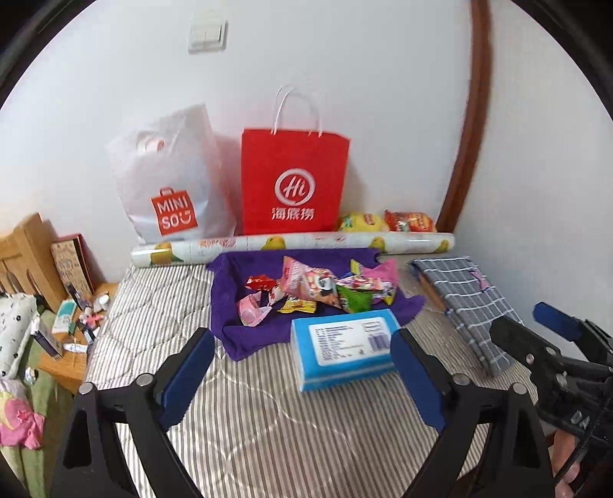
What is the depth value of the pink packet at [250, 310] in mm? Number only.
364
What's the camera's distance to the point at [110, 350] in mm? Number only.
279
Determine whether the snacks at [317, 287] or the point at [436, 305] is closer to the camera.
snacks at [317, 287]
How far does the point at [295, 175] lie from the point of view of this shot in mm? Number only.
465
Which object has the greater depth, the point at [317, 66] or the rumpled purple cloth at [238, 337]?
point at [317, 66]
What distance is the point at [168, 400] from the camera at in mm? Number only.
62
